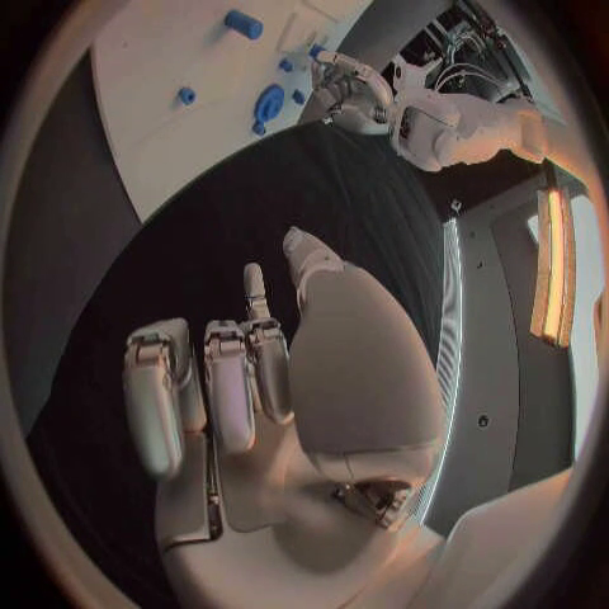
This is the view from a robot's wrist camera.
Prompt: In this photo, does the spot at pixel <406, 203> lie less than 0.5 meters from the point the shot was taken from? Answer yes or no.
Response: No

Prompt: What distance separates the spot at pixel <412, 183> from the camera, in meters? Leave out the unit.
Response: 1.51

Prompt: From where the camera sits, does the spot at pixel <377, 160> lie nearer than the spot at pixel <193, 160>? Answer yes or no.
Response: No

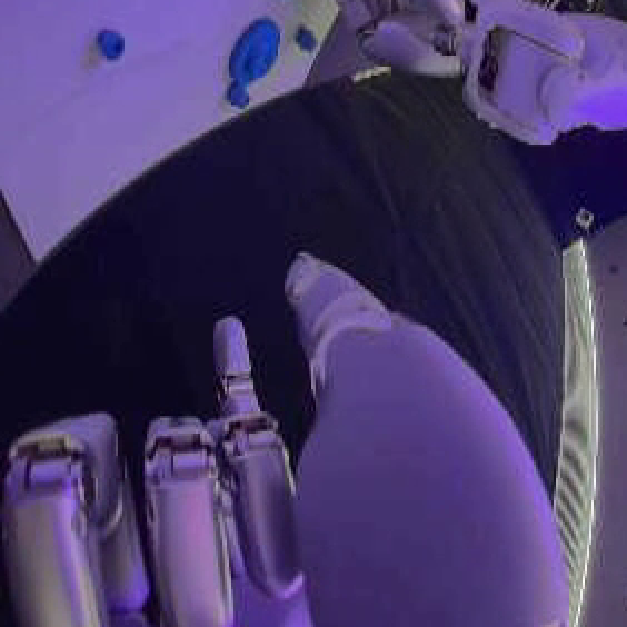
Prompt: In this photo, does the spot at pixel <263, 103> lie less than 0.2 meters from the point the shot was taken from? Answer yes or no.
Response: No

Prompt: What distance separates the spot at pixel <83, 214> from the camera, in meters? Leave out the unit.
Response: 0.22

Prompt: From where the camera sits, does the spot at pixel <219, 125> lie nearer than the spot at pixel <247, 81>? Answer yes or no.
Response: No

